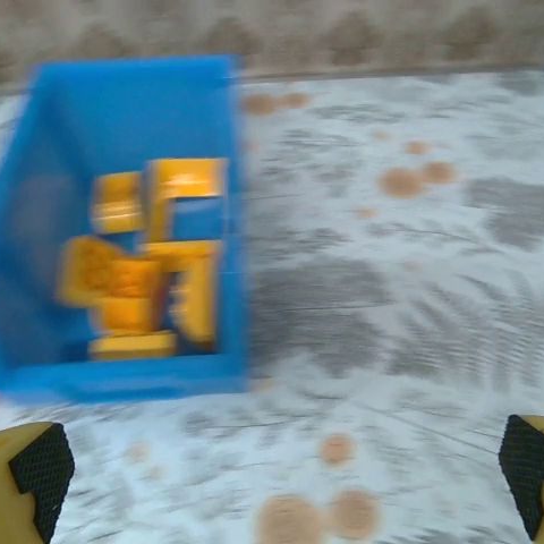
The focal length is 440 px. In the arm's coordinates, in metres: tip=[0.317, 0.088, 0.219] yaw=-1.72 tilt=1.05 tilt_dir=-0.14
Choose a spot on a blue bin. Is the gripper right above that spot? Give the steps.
Blue bin: pixel (108, 102)
Spot straight below the gripper: (289, 528)
Offset right in the picture ≈ -0.139 m
Offset up in the picture ≈ 0.291 m
Picture right, in the arm's axes = (cos(yaw), sin(yaw)) = (cos(-1.72), sin(-1.72)) = (-0.149, -0.989)
Picture up, in the arm's axes = (-sin(yaw), cos(yaw)) = (0.989, -0.149)
Move = offset right * picture right + offset up * picture up = -0.139 * (-0.149, -0.989) + 0.291 * (0.989, -0.149) = (0.309, 0.094) m
New position = tip + move = (0.317, 0.088) + (0.309, 0.094) = (0.626, 0.182) m
Distance to move = sqrt(0.309^2 + 0.094^2) = 0.323 m
Lined up (within 0.02 m)? 0.323 >= 0.02, so no
